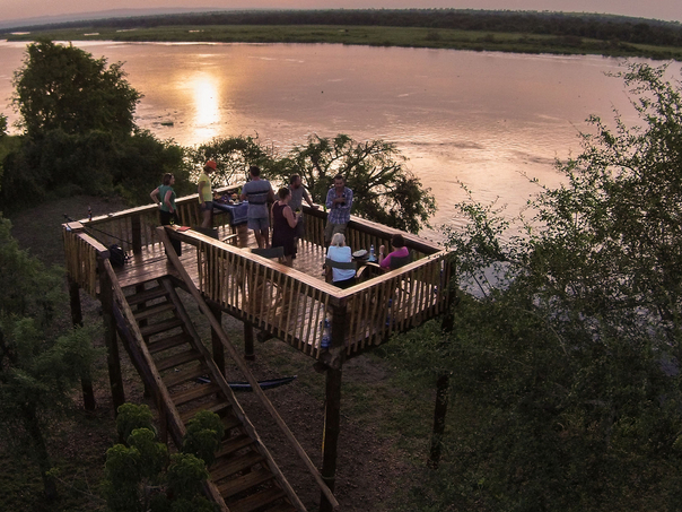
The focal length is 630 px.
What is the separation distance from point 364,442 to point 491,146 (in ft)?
108

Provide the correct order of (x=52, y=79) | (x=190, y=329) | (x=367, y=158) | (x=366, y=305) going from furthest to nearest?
(x=52, y=79) > (x=367, y=158) > (x=190, y=329) > (x=366, y=305)

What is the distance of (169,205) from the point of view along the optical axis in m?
13.4

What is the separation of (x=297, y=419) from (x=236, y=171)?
1812 cm

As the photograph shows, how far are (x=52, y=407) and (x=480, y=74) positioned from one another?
244 ft

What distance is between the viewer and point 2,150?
3133 cm

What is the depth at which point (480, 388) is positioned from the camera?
934 cm

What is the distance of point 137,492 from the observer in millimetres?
7710

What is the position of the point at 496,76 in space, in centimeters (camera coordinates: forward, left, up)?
(7470, -1781, 2073)

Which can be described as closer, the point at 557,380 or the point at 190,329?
the point at 557,380

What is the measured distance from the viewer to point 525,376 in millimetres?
8593

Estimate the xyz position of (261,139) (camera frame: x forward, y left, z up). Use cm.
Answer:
(4366, 554, 807)

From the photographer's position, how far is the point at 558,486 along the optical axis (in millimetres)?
8246

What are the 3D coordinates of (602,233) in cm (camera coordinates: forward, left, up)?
(938, -372, 32)

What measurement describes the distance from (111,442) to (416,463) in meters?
6.69

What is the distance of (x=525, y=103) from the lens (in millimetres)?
58259

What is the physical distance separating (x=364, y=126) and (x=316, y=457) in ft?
122

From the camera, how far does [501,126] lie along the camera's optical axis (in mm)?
49346

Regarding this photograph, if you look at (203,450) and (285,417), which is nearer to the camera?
(203,450)

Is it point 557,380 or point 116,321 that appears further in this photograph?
point 116,321

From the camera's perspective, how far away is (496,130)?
157ft

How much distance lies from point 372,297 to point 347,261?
870 mm

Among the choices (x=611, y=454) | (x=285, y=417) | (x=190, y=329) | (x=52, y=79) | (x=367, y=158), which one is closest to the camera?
(x=611, y=454)
